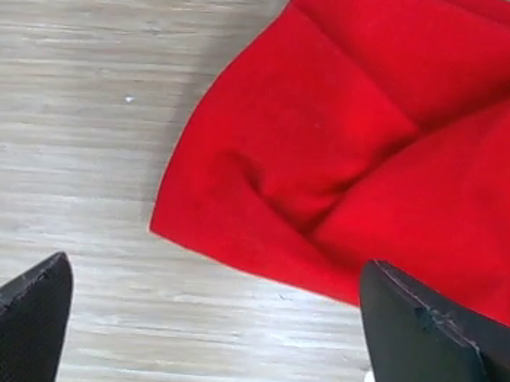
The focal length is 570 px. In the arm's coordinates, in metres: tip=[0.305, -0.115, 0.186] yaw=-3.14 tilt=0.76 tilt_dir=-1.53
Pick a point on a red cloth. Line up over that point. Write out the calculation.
Red cloth: at (427, 124)
Going straight down, the gripper lands at: (234, 201)
Gap right in the image ~ 0.100 m
Gap up in the image ~ 0.040 m
Image right, in the arm's axes = (cos(yaw), sin(yaw)) = (cos(-3.14), sin(-3.14)) = (-1.000, -0.002)
Image up, in the arm's axes = (-sin(yaw), cos(yaw)) = (0.002, -1.000)
Move = gap right * image right + gap up * image up = 0.100 * (-1.000, -0.002) + 0.040 * (0.002, -1.000) = (-0.100, -0.040) m
New position = tip + move = (0.305, -0.115) + (-0.100, -0.040) = (0.205, -0.155) m
Length of the move = sqrt((-0.100)**2 + (-0.040)**2) = 0.108 m
Lined up before the move (within 0.02 m)? 0.108 >= 0.02, so no
